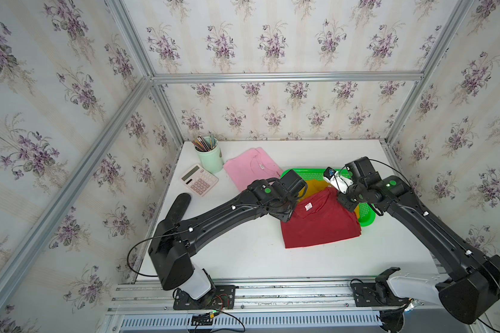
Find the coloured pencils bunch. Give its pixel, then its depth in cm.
(200, 144), 102.5 cm
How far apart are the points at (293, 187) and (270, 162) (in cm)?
54.6
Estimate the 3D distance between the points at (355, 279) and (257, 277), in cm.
34.5
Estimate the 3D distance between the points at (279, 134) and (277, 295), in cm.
78.6
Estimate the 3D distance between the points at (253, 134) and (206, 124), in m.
0.26
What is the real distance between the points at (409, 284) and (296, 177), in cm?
40.5
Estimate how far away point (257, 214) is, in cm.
51.9
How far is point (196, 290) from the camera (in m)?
0.59
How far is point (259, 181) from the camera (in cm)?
55.7
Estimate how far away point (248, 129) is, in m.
1.23
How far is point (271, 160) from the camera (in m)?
1.15
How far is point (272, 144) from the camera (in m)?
1.25
